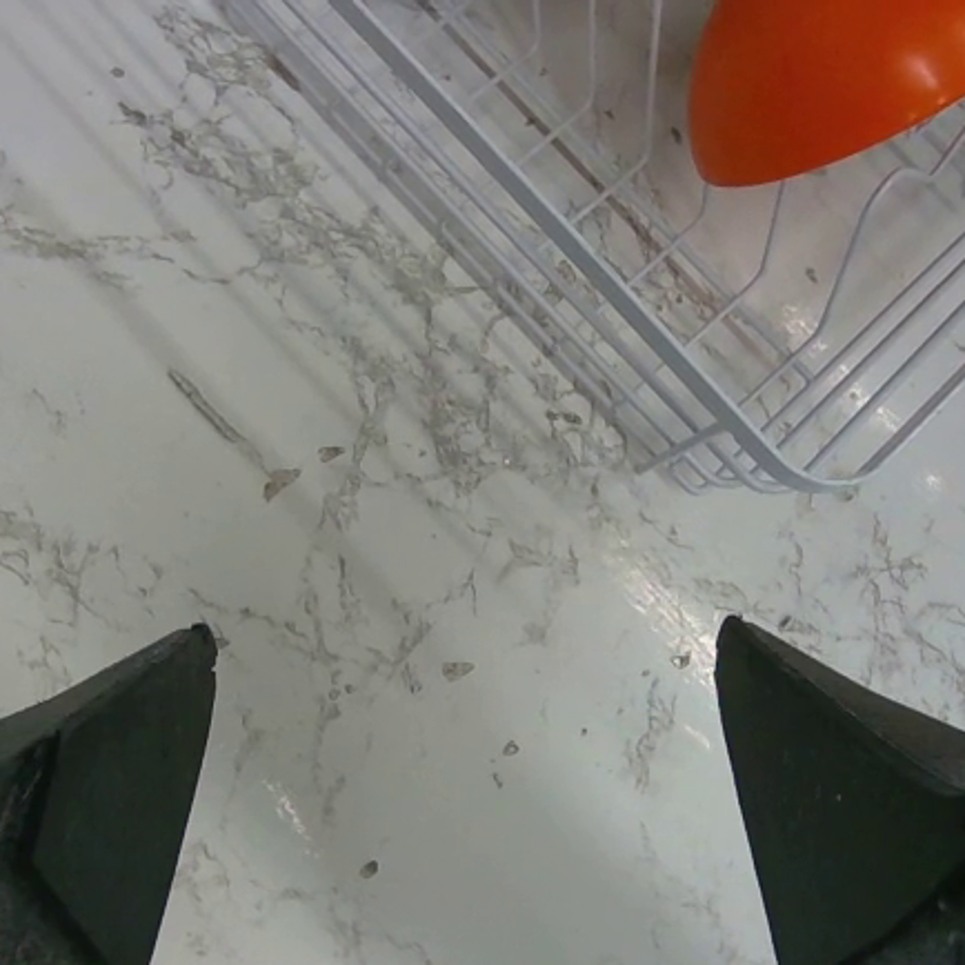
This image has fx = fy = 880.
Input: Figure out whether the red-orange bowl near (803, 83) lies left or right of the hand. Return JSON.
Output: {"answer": "right"}
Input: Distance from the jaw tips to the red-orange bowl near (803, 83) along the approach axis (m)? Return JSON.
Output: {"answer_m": 0.168}
